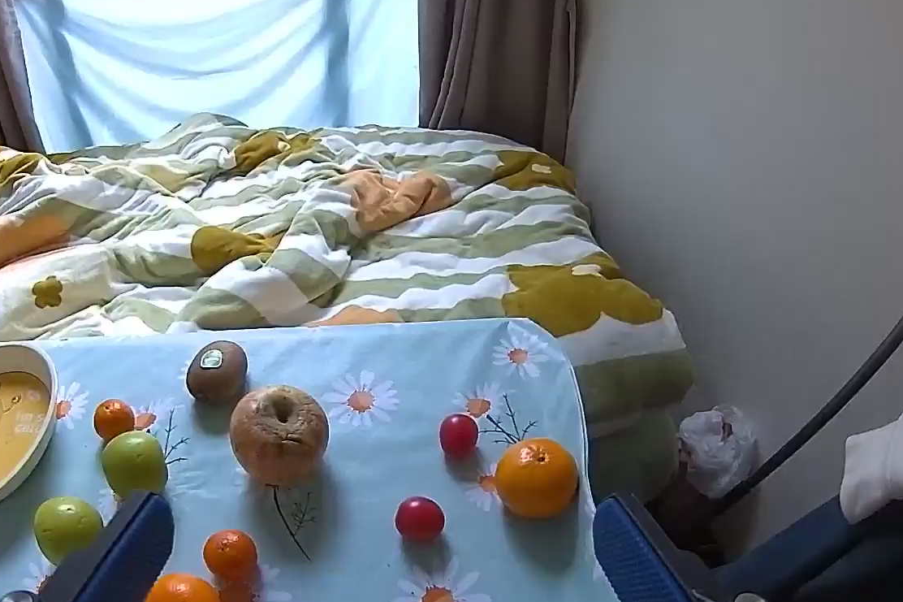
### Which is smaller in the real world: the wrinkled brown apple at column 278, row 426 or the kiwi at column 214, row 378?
The kiwi

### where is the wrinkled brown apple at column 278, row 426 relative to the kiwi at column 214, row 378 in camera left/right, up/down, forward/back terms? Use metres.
Right: 0.068 meters, down: 0.029 meters, back: 0.066 meters

